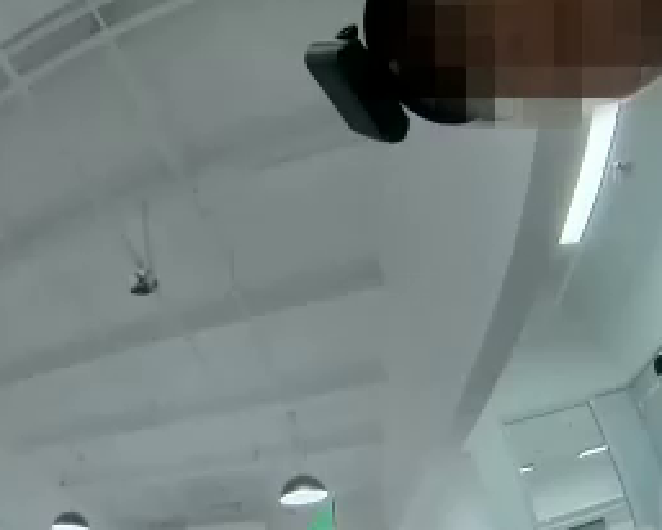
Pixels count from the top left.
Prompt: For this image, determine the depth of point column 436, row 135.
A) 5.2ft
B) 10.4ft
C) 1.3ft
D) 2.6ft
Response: B

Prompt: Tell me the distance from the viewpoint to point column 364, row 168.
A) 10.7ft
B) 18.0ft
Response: A

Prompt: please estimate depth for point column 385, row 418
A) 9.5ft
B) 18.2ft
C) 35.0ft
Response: B

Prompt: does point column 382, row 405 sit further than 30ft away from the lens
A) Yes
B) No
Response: B

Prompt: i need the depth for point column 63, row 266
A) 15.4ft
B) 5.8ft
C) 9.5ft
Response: C

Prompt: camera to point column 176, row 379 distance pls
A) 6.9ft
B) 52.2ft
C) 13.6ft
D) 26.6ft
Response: C

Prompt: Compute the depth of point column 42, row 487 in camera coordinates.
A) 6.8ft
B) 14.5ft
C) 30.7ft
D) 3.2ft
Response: B

